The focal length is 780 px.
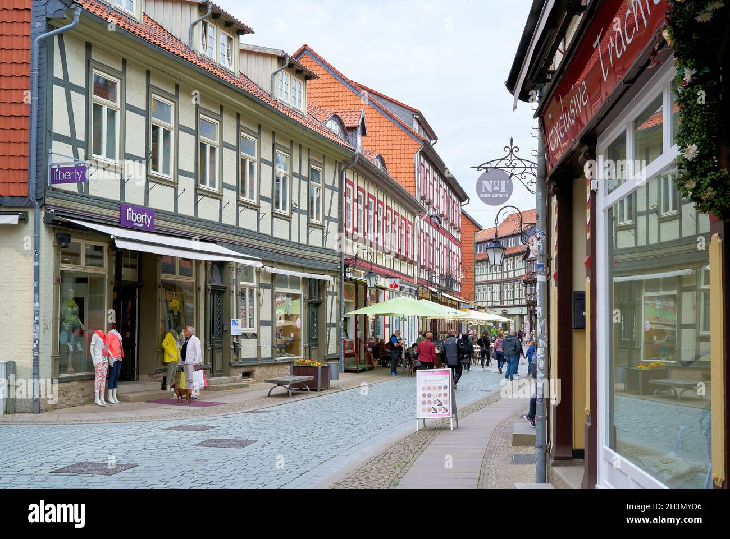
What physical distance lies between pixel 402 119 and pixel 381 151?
2.90 m

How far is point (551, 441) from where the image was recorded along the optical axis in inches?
341

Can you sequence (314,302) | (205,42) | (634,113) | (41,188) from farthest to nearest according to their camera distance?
(314,302) → (205,42) → (41,188) → (634,113)

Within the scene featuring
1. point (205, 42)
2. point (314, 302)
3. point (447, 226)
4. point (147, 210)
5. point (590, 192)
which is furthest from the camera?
point (447, 226)

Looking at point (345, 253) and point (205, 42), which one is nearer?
point (205, 42)

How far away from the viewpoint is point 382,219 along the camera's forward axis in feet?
119

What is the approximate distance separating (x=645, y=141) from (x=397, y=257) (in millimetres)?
34716

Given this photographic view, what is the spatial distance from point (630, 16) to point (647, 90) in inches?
19.6

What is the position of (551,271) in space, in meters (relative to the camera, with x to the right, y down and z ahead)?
(2.18, 0.02, 9.12)

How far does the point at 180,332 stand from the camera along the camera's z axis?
734 inches

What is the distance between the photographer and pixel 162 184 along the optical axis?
57.7 ft

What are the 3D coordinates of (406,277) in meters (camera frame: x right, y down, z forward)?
(2.22, 0.42, 41.91)

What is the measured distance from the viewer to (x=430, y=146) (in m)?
47.2

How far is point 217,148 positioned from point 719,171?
17.8m

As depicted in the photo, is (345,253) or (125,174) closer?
(125,174)

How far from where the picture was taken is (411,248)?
43.9 metres

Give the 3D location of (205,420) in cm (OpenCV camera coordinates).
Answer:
(-289, 274, 1412)

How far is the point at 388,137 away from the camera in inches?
1786

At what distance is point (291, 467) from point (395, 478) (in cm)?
141

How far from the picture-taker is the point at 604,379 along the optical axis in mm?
6258

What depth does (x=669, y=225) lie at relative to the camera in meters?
4.50

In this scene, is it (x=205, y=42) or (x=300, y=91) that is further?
(x=300, y=91)

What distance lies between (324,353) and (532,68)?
1931 cm
